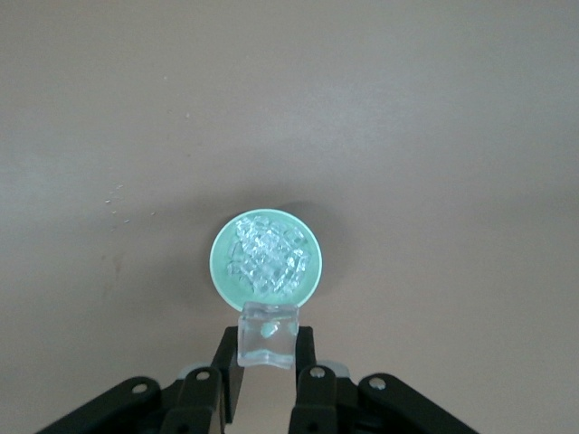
Assess: is the ice at column 268, row 327 too wide for a finger spread of 1 centimetre? Format: JSON
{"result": true}
Is the pale green bowl at column 233, row 293 closer to the camera than the ice at column 268, row 327? Answer closer if so, farther if not. Format: JSON
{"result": "farther"}
